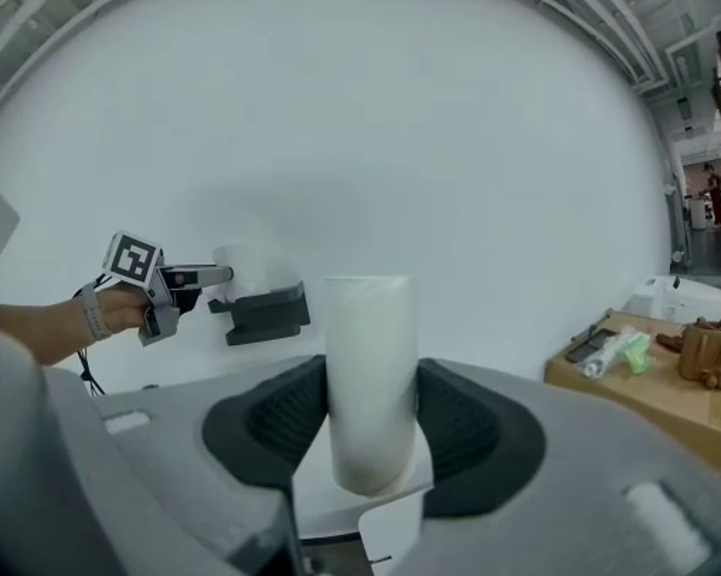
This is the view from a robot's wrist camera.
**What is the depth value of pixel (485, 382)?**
7.6 centimetres

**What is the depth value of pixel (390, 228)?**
46.3 centimetres

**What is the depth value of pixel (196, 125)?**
35.2 centimetres

